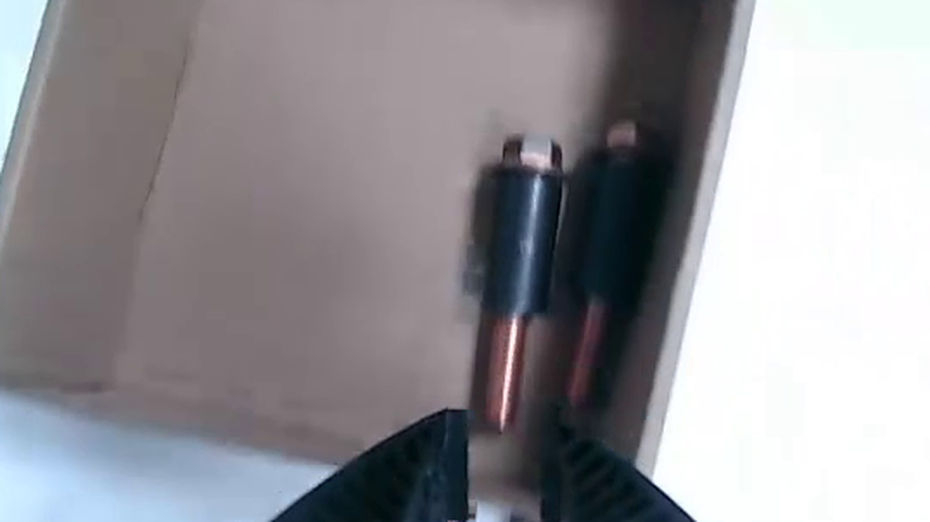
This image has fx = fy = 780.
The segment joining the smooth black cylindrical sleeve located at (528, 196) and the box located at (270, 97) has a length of 3 inches.
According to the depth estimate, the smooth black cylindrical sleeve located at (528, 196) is 8 inches from the camera.
